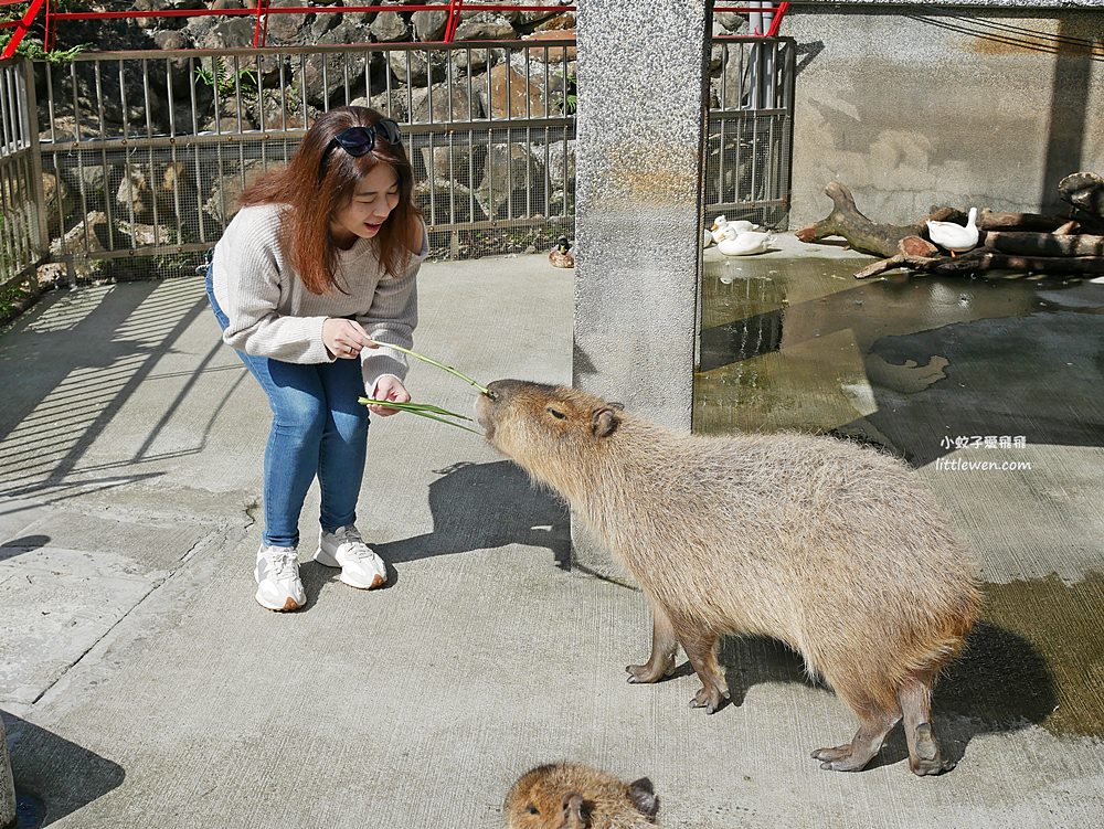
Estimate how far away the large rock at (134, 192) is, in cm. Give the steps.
Endpoints: (133, 164), (133, 214)
Actual span ≈ 32.1 cm
Apparent span = 214 − 164 = 50 px
Focal length ≈ 1200 px
Distance from the camera = focal length × actual span / apparent span = 1200 × 32.1 / 50 = 770.4 cm
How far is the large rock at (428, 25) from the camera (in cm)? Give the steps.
Endpoints: (411, 20), (447, 20)
Actual span ≈ 31.5 cm
Apparent span = 447 − 411 = 36 px
Distance from the camera = focal length × actual span / apparent span = 1200 × 31.5 / 36 = 1050.0 cm
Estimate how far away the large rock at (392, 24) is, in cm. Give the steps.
Endpoints: (369, 27), (409, 27)
Actual span ≈ 35.8 cm
Apparent span = 409 − 369 = 40 px
Distance from the camera = focal length × actual span / apparent span = 1200 × 35.8 / 40 = 1074.0 cm
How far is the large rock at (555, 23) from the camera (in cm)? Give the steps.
Endpoints: (535, 27), (576, 24)
Actual span ≈ 37.1 cm
Apparent span = √((576 − 535)² + (27 − 24)²) = 41 px
Distance from the camera = focal length × actual span / apparent span = 1200 × 37.1 / 41 = 1085.9 cm
